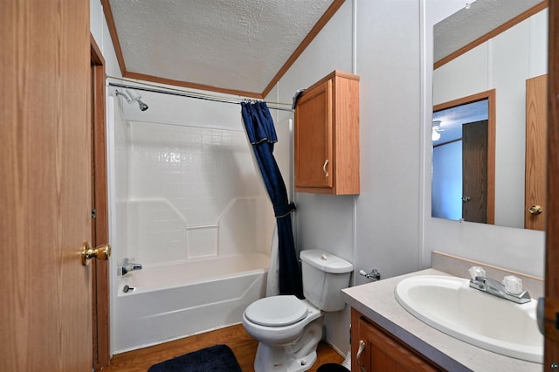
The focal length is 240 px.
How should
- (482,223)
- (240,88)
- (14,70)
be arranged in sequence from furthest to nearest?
(240,88) > (482,223) > (14,70)

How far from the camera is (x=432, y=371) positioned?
0.63 metres

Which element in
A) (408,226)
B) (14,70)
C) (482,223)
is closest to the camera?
(14,70)

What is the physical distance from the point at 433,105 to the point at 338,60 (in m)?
0.85

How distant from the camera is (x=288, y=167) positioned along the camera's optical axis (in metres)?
2.40

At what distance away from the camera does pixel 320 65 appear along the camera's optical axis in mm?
1899

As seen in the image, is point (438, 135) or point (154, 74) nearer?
point (438, 135)

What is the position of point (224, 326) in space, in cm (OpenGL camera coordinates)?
(-48, -123, -212)

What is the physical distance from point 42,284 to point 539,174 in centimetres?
137

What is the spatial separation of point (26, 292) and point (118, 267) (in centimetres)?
181

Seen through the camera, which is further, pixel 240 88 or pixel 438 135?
pixel 240 88

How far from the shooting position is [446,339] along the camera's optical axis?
641mm

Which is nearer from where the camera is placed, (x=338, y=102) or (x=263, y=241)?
(x=338, y=102)

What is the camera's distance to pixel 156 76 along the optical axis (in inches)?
102

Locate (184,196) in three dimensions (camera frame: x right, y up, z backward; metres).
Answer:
(-1.08, -0.12, -2.75)

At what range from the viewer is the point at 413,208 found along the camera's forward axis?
122 centimetres

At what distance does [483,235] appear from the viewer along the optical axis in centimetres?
96

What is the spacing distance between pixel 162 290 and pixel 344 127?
1.84 metres

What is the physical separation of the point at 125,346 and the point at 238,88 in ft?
8.86

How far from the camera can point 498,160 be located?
35.7 inches

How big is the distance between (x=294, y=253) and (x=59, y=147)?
1764 mm

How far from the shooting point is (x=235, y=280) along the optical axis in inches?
84.9

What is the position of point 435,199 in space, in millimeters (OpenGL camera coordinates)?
(722, -63, -1119)
